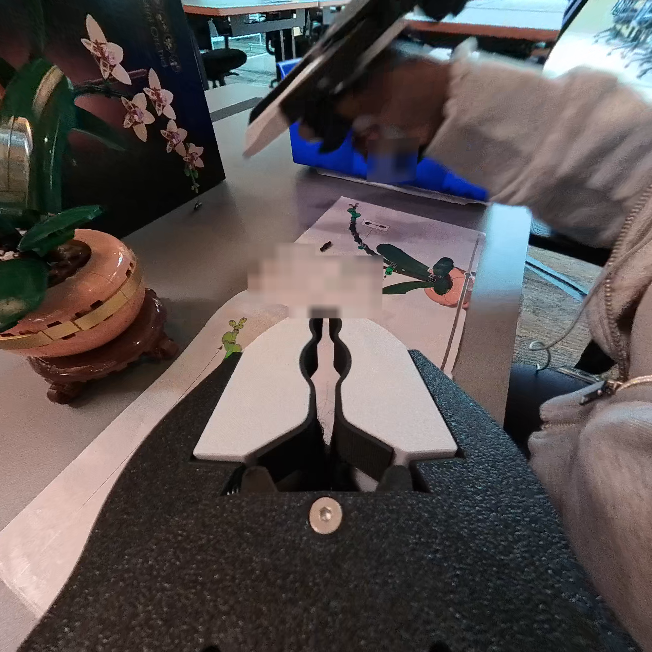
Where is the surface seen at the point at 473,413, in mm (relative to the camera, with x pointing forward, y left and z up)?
(73, -39, -23)

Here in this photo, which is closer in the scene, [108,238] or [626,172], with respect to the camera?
[108,238]

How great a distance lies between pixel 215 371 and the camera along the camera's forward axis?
88 millimetres

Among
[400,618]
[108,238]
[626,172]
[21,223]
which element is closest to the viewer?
[400,618]

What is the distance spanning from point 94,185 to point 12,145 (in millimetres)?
132

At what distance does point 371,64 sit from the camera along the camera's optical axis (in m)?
0.199

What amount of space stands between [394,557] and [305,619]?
0.016 metres

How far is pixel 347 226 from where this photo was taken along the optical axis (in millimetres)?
307

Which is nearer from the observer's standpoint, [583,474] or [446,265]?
[583,474]

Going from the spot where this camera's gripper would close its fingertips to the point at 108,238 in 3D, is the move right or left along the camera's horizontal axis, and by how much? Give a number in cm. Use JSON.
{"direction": "left", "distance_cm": 13.0}

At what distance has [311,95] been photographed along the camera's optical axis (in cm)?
18.8

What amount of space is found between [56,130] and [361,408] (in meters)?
0.200

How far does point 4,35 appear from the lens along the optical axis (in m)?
0.174

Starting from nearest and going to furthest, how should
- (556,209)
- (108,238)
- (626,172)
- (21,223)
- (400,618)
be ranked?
(400,618) < (21,223) < (108,238) < (626,172) < (556,209)

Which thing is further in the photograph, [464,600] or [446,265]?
[446,265]

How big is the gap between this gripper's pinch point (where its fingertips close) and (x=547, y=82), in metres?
0.217

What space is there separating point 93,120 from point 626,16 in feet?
24.482

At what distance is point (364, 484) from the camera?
14.6cm

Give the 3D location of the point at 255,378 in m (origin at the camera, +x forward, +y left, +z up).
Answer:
(0.085, 0.022, -0.016)

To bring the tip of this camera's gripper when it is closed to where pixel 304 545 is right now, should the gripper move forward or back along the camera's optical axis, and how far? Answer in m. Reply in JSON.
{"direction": "back", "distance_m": 0.098}

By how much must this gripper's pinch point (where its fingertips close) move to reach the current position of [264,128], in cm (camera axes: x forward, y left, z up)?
(6.7, 4.8, 14.4)

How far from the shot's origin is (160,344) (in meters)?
0.185

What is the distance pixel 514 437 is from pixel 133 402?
344 mm

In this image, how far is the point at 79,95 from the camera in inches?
8.42

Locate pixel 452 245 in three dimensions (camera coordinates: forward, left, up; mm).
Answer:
(288, -133, 85)

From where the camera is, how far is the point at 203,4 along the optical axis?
1.754 meters

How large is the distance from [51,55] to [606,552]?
0.436 meters
